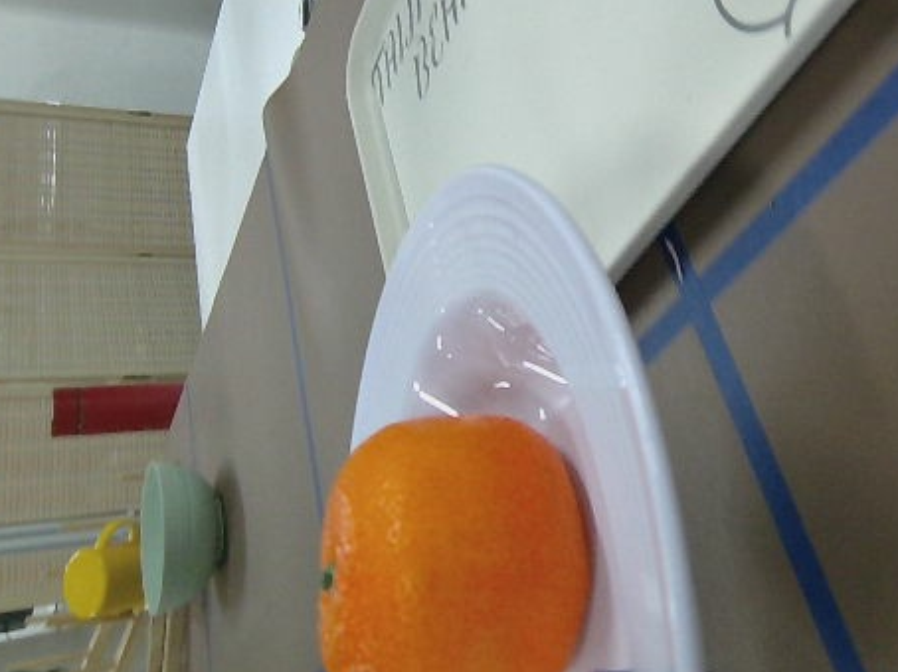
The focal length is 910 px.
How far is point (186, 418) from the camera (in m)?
1.03
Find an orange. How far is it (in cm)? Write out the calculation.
Location: (453, 540)
Opposite edges: (323, 561), (590, 561)
Size in pixels = 590 - 323 = 267 px
Actual size: about 5.4 cm
Depth = focal length * actual size / size in pixels = 910 * 5.4 / 267 = 18.4 cm
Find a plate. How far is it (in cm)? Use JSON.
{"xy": [499, 321], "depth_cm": 22.5}
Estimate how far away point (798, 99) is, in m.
0.25
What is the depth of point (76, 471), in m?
1.79
